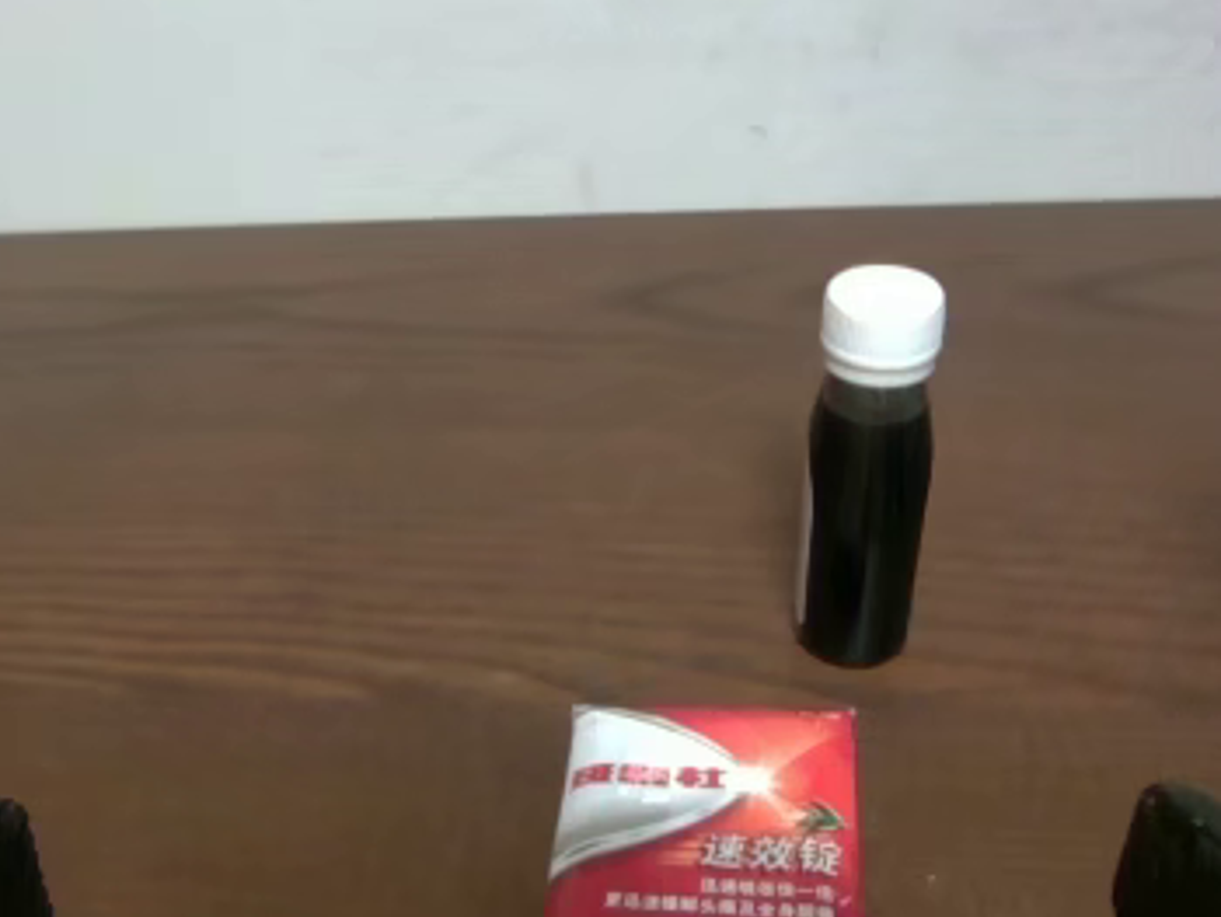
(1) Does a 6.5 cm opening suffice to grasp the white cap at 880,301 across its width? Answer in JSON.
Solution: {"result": true}
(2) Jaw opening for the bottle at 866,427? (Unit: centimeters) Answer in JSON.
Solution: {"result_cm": 3.1}
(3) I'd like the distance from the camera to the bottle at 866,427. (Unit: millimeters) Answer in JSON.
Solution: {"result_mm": 289}
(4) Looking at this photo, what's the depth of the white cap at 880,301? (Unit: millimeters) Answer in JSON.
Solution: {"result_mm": 274}
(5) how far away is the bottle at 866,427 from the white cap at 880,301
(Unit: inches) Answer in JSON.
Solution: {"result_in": 1.3}
